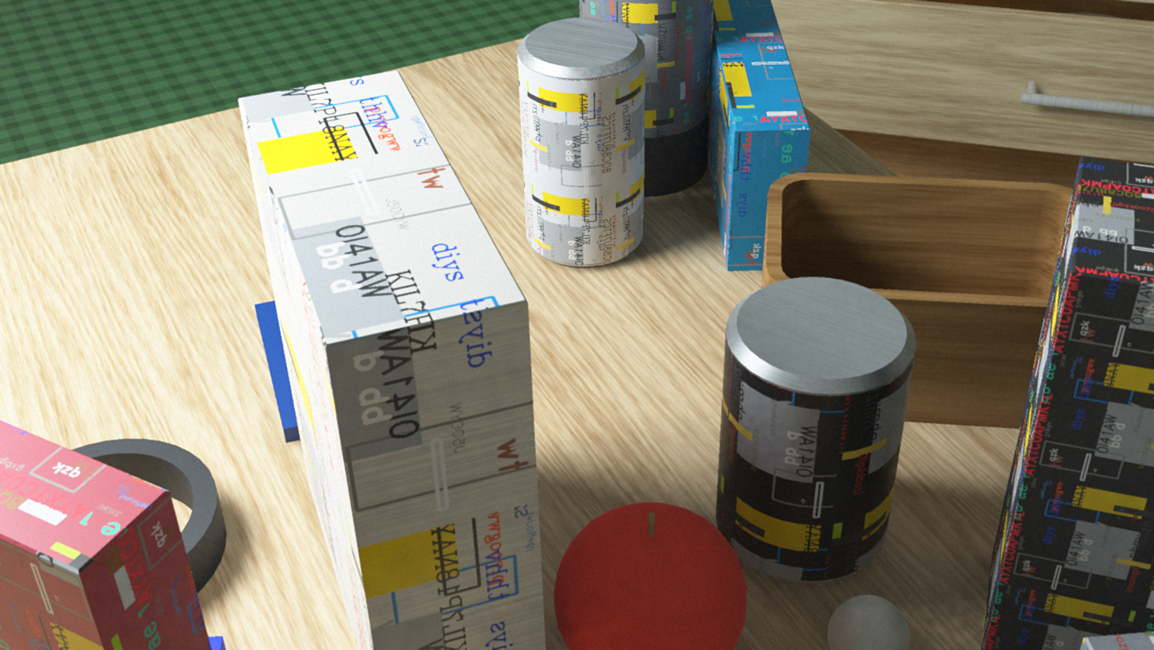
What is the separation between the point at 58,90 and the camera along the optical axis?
2284mm

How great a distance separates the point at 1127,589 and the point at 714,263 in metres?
0.333

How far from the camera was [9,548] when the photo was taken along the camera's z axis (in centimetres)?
38.8

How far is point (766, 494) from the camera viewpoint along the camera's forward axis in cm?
56.9

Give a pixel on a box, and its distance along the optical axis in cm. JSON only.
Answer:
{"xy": [751, 124], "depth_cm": 72.8}

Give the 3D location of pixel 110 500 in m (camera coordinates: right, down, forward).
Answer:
(-0.131, 0.049, 0.398)

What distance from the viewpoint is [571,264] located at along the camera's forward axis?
778 mm

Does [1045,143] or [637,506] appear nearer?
[637,506]

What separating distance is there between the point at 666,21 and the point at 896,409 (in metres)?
0.309

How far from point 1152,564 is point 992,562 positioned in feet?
0.357

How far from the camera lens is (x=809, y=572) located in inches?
23.09

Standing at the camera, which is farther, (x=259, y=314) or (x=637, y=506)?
(x=259, y=314)

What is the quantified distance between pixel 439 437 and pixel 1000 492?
30.6 cm

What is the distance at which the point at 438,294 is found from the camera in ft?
1.397

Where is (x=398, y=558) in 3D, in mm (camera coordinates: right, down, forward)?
(-58, 77, 465)

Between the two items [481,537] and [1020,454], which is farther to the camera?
[1020,454]

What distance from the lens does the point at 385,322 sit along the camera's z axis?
415mm

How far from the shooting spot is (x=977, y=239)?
72.6cm
